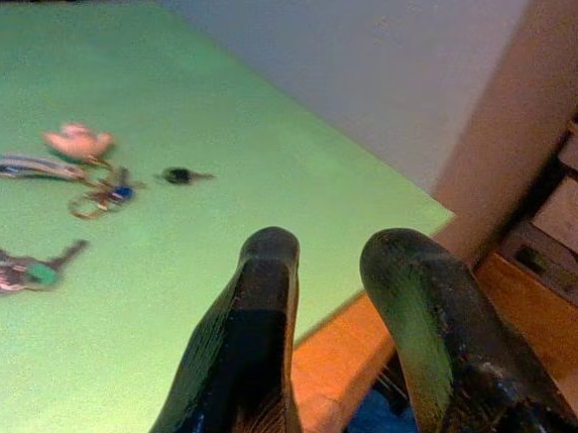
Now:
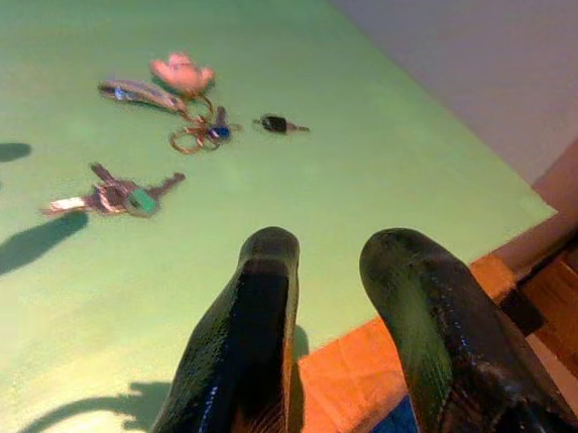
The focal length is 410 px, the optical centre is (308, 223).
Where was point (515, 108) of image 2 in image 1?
[402, 126]
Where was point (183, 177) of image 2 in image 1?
[85, 243]
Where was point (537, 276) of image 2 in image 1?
[478, 272]
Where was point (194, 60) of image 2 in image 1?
[88, 127]
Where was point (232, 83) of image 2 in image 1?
[132, 143]
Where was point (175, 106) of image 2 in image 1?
[73, 174]
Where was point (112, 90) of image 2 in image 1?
[3, 168]
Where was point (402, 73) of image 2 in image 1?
[302, 107]
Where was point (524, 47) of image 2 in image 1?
[396, 72]
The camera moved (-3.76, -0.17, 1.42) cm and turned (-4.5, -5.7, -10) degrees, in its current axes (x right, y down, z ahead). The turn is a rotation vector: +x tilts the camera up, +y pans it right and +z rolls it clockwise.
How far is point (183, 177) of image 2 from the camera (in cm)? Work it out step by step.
Match in image 1: (85, 243)
Lens distortion: small
Corrected for the turn = (85, 243) rotated by (4.5, 5.7, 10) degrees = (137, 177)
Parallax in x = 137 − 183 = -46 px
Pixels from centre = 137 − 308 = -171 px
Depth = (focal length × move right − pixels from centre × move ahead) ÷ parallax = (410 × (-3.76) − (-171) × 1.42) ÷ (-46) = (-1541.6 − (-242.82)) ÷ (-46) = -1298.78 ÷ (-46) = 28.2 cm
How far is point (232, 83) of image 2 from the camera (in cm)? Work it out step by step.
Match in image 1: (132, 143)
Lens distortion: small
Corrected for the turn = (132, 143) rotated by (4.5, 5.7, 10) degrees = (194, 87)
Parallax in x = 194 − 232 = -38 px
Pixels from centre = 194 − 308 = -114 px
Depth = (focal length × move right − pixels from centre × move ahead) ÷ parallax = (410 × (-3.76) − (-114) × 1.42) ÷ (-38) = (-1541.6 − (-161.88)) ÷ (-38) = -1379.72 ÷ (-38) = 36.3 cm
